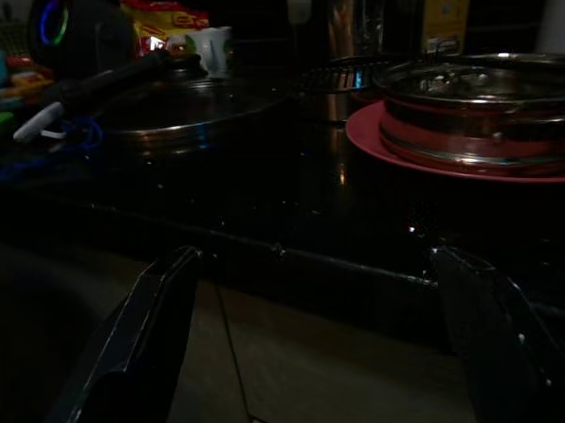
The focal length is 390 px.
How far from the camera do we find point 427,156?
23.9 cm

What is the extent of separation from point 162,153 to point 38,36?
414mm

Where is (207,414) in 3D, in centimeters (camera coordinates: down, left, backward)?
(20.3, 7.5, -37.8)

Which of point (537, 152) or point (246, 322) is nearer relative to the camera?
point (537, 152)

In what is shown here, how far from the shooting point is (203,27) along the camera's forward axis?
0.655 m

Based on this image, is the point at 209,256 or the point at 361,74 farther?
the point at 361,74

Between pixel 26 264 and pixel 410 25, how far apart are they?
516mm

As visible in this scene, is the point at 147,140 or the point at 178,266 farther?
the point at 147,140

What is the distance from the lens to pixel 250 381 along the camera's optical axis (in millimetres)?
311

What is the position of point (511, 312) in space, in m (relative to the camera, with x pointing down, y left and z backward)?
(0.019, -0.043, -0.071)

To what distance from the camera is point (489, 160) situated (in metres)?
0.217

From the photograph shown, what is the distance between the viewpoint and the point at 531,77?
26.9cm

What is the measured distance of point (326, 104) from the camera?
37.8 centimetres

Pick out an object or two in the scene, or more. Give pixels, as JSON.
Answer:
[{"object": "shallow glass-and-steel dish", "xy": [476, 107]}]

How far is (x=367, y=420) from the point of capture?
0.854 feet

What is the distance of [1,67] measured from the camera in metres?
0.687

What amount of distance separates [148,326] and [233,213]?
163 millimetres

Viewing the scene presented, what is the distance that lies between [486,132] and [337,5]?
286 mm
